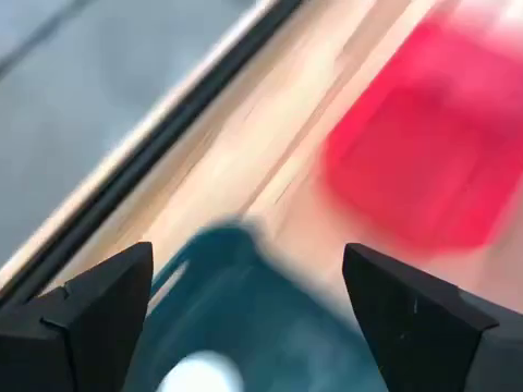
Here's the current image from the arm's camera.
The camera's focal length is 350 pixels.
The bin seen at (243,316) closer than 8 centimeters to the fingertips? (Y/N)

N.

